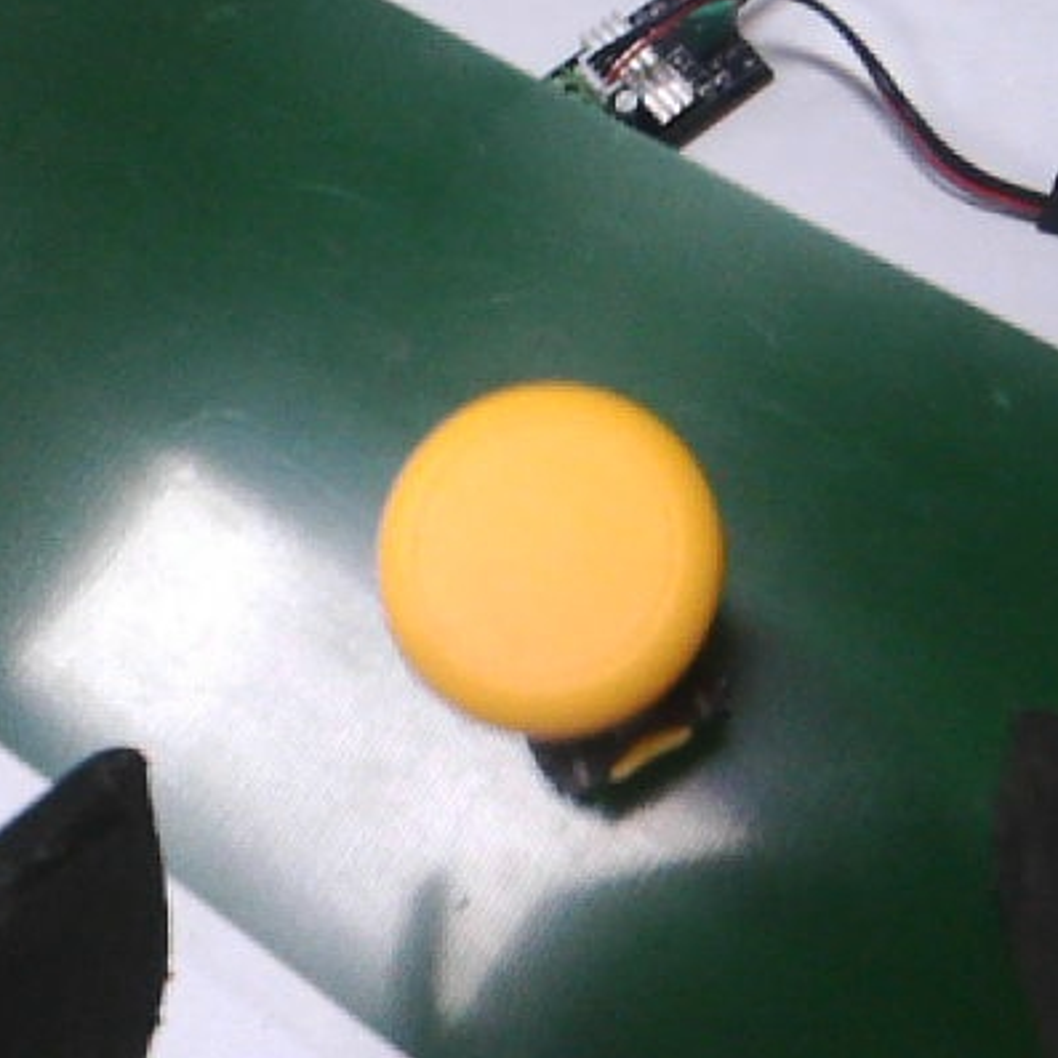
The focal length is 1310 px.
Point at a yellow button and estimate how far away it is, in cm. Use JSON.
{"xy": [552, 526], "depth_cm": 14.5}
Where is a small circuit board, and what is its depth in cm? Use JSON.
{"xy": [670, 86], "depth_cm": 30.8}
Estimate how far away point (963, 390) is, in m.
0.216
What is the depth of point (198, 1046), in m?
0.266
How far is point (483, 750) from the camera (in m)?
0.207
